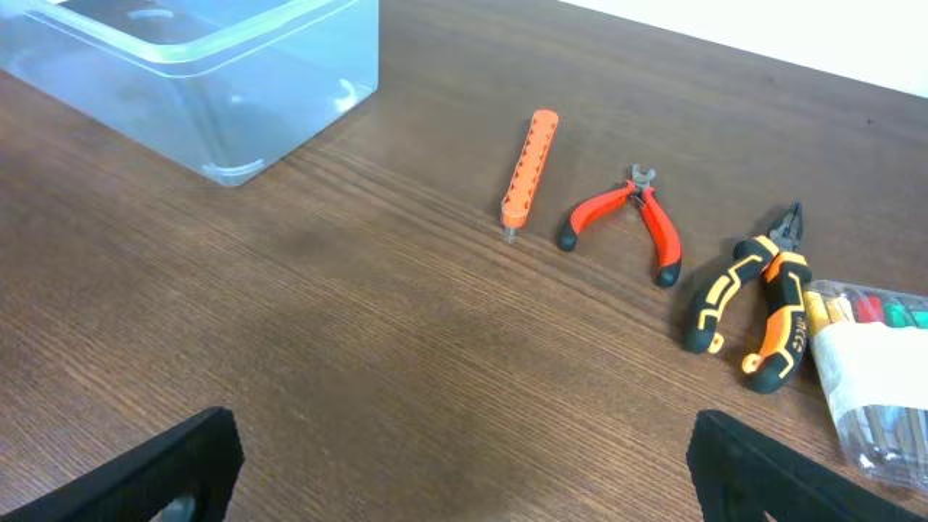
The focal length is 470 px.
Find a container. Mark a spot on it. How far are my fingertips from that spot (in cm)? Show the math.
Where the fingertips would meet: pixel (458, 432), depth: about 9.5 cm
Container: pixel (218, 79), depth: about 26.1 cm
Forward = object depth - fingertip depth = 26.1 - 9.5 = 16.6 cm
Right of the fingertips: about -13.5 cm
Down from the fingertips: about -13.5 cm
Total distance = sqrt(forward^2 + right^2 + down^2) = sqrt(16.6^2 + (-13.5)^2 + (-13.5)^2) = 25.3 cm
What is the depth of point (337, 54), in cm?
33.4
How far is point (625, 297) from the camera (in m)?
0.28
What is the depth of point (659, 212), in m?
0.31
